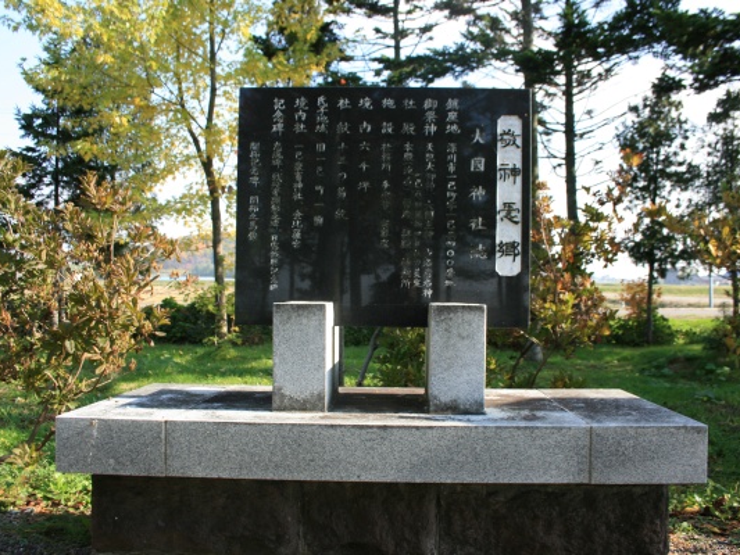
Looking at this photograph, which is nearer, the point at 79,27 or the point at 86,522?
the point at 86,522

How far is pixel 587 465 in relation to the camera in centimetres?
324

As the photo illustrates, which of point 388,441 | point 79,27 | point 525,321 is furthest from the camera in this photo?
point 79,27

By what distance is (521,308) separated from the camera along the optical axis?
3.99 metres

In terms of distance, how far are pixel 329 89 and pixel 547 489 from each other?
2529 millimetres

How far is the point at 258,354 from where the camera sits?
477 inches

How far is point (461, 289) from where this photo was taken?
4005 mm

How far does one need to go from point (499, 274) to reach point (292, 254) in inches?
47.3

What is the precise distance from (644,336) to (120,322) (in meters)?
12.3

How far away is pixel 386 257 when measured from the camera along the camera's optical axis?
403 cm

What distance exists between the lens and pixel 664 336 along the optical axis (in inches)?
571

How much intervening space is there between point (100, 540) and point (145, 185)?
8.87 metres

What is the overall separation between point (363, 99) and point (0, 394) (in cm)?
659

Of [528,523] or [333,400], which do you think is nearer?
[528,523]

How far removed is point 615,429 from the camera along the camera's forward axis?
324 cm

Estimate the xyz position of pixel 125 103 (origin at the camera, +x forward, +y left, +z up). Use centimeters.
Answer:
(1153, 401, 286)

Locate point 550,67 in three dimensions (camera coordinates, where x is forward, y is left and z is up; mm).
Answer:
(11813, -3079, 3587)

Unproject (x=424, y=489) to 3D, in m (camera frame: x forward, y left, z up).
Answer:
(3.39, -0.26, -1.03)

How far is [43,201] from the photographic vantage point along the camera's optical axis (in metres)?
17.5

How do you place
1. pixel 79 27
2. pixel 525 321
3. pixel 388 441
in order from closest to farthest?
1. pixel 388 441
2. pixel 525 321
3. pixel 79 27

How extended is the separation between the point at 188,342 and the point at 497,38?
903cm

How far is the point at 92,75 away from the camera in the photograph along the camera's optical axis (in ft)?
36.0

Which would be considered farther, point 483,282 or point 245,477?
point 483,282
